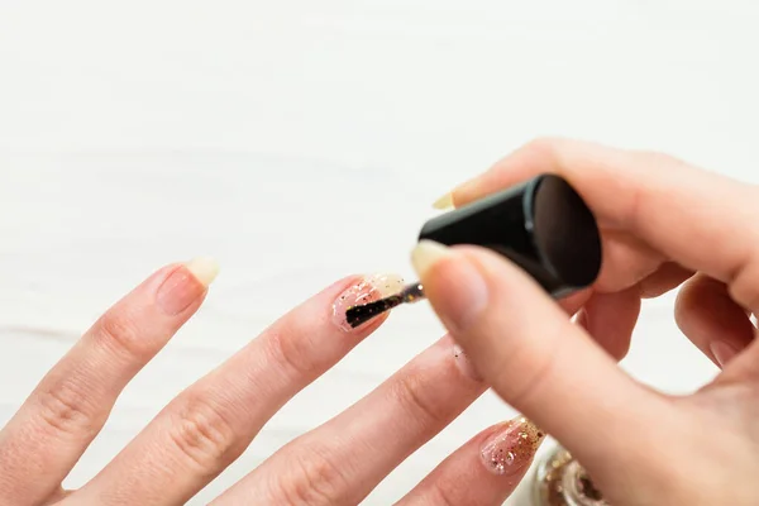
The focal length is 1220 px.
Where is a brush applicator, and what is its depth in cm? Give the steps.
Position in the image: (520, 238)
Edges: (348, 309), (593, 220)
Size in pixels = sqrt((593 - 348)^2 + (309 - 220)^2) = 261 px
True size ≈ 5.4 cm
Distance = focal length * true size / size in pixels = 1220 * 5.4 / 261 = 25.2 cm
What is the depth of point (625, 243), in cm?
29.9
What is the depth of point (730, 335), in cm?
32.5
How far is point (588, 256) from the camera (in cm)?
26.0
